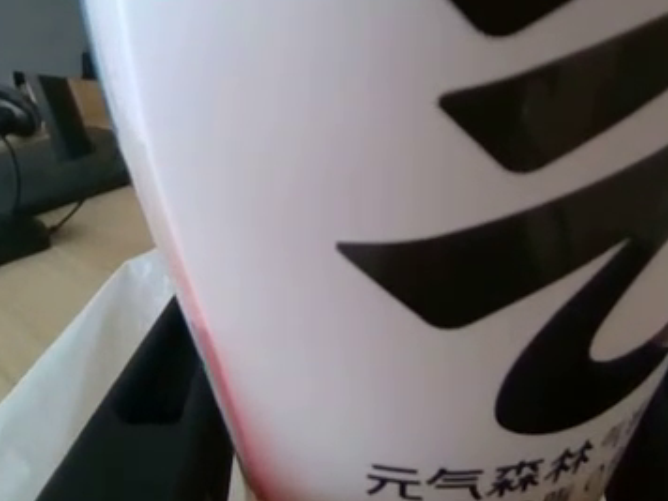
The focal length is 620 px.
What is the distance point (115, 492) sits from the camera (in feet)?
0.233

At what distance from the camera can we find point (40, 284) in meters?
0.332

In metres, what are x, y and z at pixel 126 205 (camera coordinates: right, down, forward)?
(-0.148, -0.032, 0.442)

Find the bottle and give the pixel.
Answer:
(477, 209)

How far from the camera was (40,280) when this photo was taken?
33.7 cm

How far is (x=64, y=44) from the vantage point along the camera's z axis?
0.386 metres

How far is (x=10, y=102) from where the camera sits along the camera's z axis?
2.444 feet

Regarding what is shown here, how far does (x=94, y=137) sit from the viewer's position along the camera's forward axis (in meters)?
0.604

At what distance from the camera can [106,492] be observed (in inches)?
2.80

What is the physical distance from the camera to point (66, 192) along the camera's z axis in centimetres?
47.0
